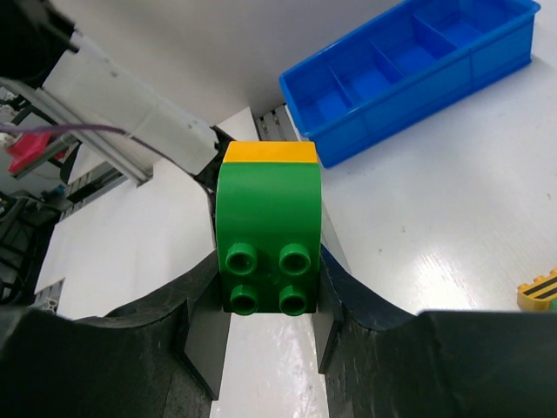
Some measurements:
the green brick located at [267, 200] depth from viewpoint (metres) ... 0.101
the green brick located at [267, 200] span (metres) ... 0.050
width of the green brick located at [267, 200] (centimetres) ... 3.1
